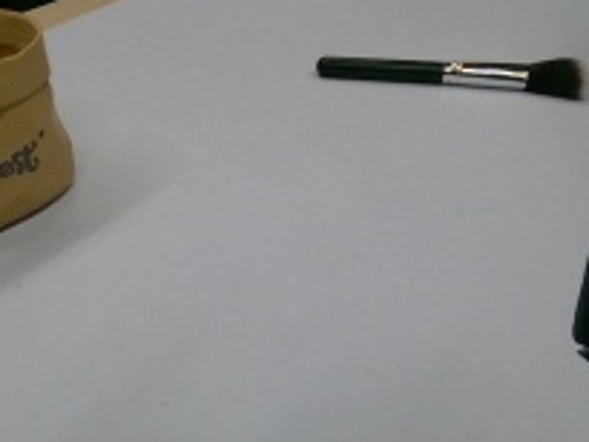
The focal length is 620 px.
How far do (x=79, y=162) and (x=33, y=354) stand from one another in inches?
4.87

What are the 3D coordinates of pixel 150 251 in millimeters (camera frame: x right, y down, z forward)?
(-59, 12, 252)

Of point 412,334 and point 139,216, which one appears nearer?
point 412,334

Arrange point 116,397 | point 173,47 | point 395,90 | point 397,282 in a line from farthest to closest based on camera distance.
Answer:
point 173,47
point 395,90
point 397,282
point 116,397

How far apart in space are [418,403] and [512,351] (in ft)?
0.136

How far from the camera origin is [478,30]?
1.442ft

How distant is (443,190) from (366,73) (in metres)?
0.114

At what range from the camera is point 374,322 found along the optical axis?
0.743 ft

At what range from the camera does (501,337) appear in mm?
225

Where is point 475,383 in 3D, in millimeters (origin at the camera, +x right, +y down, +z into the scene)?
(58, 53, 208)

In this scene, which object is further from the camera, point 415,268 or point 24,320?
point 415,268

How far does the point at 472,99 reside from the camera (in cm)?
36.4

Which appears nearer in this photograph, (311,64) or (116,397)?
(116,397)

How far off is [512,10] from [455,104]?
0.159m

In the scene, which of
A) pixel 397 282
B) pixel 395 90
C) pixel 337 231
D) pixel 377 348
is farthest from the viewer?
pixel 395 90

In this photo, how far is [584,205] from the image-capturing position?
287 millimetres

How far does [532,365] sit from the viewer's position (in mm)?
215

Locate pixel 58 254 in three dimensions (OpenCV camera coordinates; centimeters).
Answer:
(-9.7, 1.4, 24.8)

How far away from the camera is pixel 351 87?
37.2 centimetres

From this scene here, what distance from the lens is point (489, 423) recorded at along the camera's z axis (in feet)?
0.645

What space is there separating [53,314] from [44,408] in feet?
0.136

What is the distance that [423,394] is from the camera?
0.667 ft

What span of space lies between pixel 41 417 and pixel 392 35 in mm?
342
